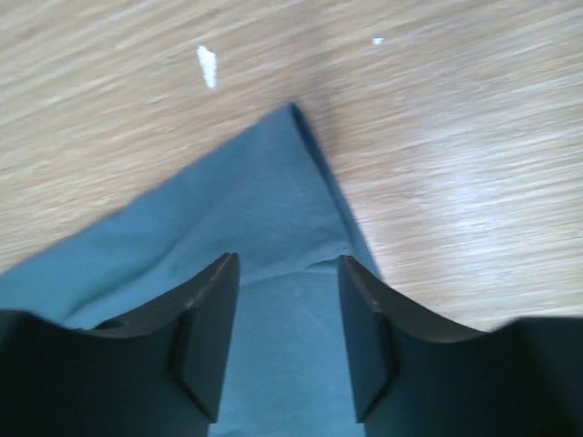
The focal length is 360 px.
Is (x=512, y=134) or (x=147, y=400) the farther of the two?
(x=512, y=134)

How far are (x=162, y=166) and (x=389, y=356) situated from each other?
0.835ft

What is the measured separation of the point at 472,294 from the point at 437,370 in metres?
0.23

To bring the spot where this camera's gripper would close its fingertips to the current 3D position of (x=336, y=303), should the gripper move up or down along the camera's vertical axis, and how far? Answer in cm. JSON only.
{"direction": "down", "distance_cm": 4.9}

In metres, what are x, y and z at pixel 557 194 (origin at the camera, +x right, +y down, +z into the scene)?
(0.170, -0.015, 0.227)

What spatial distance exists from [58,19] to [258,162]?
0.19m

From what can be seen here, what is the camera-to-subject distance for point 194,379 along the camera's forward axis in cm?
8.4

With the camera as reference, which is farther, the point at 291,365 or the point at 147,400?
the point at 291,365

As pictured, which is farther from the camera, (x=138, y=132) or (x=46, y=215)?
(x=46, y=215)

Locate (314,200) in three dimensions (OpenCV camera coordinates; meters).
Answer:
(0.016, -0.013, 0.260)

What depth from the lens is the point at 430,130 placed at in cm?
23.3

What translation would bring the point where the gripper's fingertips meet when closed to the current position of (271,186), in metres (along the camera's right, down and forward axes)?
(-0.013, -0.042, 0.115)

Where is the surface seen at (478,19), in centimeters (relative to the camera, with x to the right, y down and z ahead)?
(11.1, -11.8, 21.0)

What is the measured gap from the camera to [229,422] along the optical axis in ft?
1.12

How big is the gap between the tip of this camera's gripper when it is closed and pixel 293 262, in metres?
0.13

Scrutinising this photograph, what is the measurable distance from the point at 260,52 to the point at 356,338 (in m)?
0.21

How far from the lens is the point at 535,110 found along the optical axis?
0.711ft

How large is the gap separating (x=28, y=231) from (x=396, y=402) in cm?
37.6

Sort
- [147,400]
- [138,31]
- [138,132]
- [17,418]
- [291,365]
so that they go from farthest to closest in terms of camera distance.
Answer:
[291,365] > [138,132] > [138,31] > [147,400] > [17,418]

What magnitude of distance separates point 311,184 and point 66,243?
235 millimetres

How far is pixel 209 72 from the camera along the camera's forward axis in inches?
9.99

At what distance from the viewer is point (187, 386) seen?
78 mm

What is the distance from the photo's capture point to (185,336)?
76 millimetres

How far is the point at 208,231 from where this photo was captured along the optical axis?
0.942 feet

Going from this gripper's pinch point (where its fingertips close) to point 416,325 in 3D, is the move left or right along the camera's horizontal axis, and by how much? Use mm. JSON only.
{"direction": "right", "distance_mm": 28}

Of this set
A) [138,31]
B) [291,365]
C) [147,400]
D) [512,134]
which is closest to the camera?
[147,400]

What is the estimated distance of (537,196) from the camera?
0.753 ft
